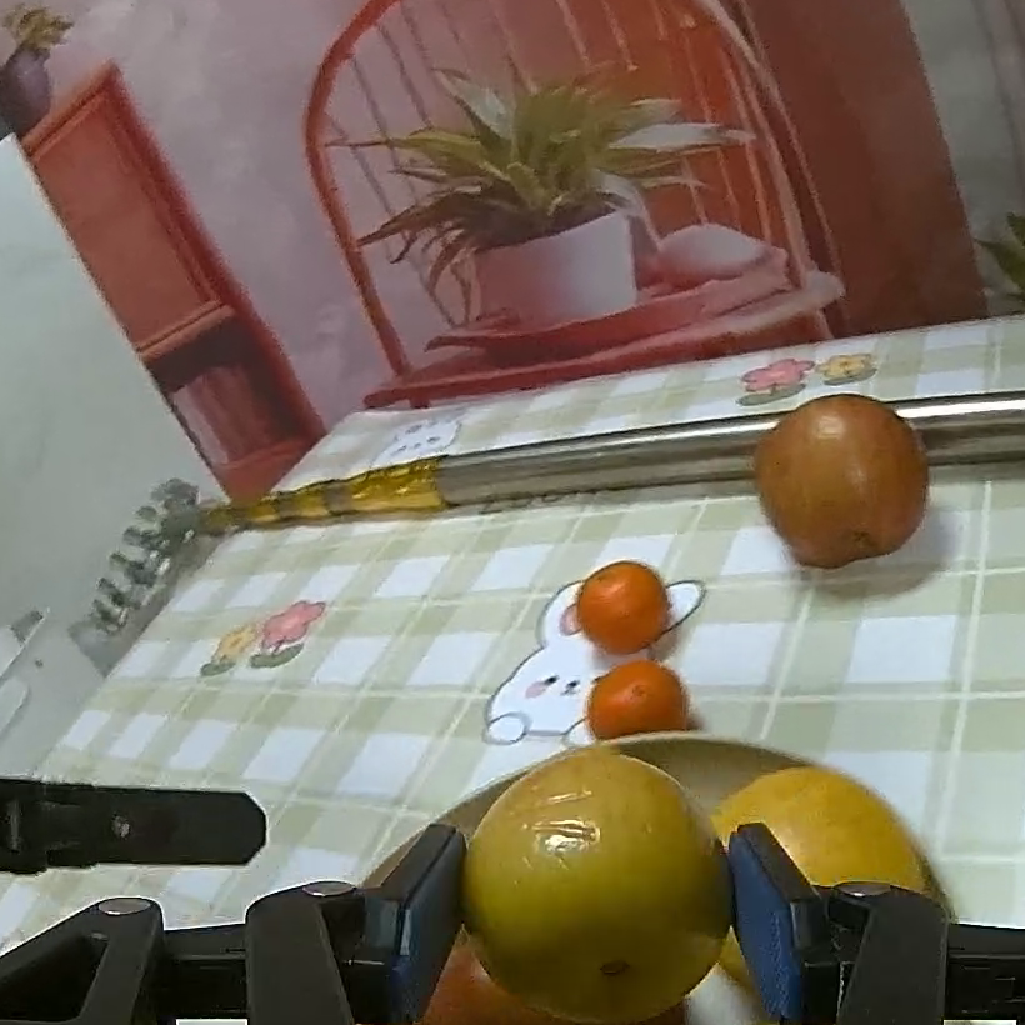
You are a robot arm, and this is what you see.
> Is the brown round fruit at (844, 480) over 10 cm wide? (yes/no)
No.
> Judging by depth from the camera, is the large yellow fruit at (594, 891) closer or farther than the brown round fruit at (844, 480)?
Closer.
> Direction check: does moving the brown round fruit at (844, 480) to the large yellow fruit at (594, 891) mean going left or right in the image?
Left.
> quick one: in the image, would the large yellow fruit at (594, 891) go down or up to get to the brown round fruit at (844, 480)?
Up.
